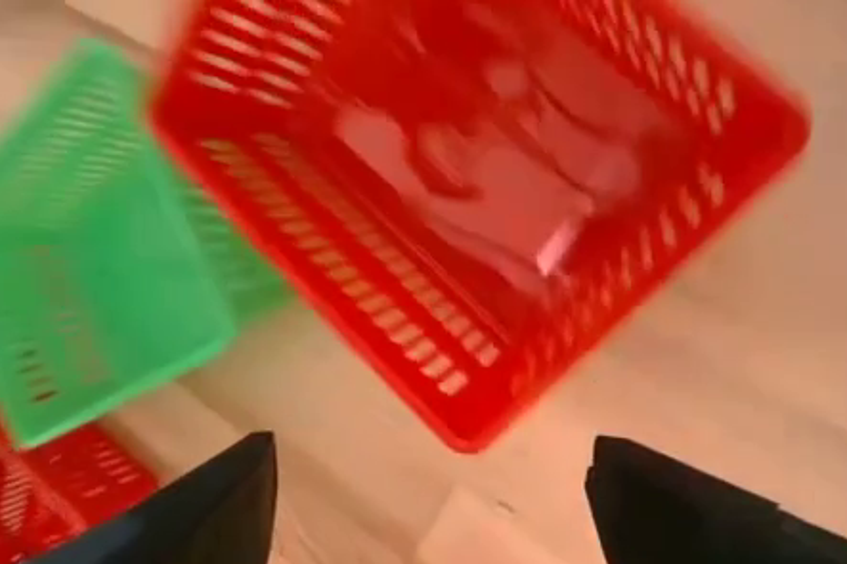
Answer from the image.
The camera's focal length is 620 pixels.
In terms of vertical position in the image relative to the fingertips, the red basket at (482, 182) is further up.
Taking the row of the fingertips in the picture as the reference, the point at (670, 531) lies below it.
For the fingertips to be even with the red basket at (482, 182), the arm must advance 0.112 m.
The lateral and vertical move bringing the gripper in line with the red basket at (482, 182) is 0.022 m right and 0.036 m up.
